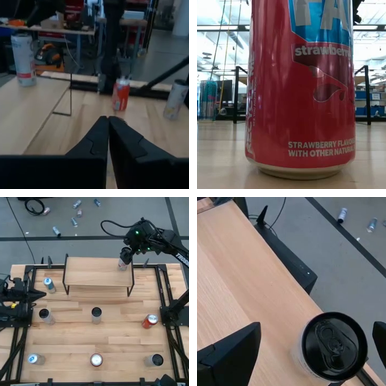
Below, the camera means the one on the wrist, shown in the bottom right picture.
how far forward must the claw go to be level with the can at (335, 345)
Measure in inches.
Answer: 1.0 in
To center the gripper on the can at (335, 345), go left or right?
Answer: right
